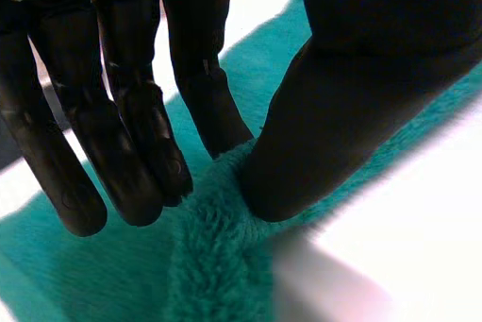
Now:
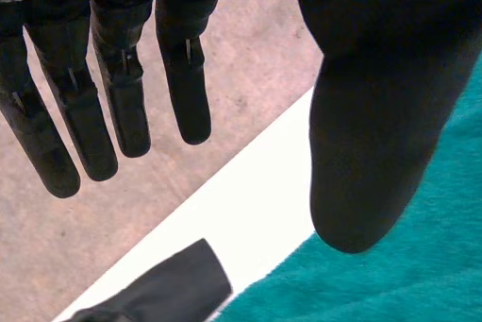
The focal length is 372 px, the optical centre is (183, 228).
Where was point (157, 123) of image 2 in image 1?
out of view
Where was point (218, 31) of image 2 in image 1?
out of view
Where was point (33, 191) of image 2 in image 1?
out of view
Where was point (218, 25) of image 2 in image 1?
out of view
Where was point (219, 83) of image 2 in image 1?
out of view
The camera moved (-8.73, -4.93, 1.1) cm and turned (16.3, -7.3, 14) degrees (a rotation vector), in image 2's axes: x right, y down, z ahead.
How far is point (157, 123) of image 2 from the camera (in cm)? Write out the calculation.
Match in image 1: out of view, so can't triangulate
Depth ≈ 66.8 cm
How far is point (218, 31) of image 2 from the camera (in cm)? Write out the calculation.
Match in image 1: out of view, so can't triangulate
Depth ≈ 69.6 cm
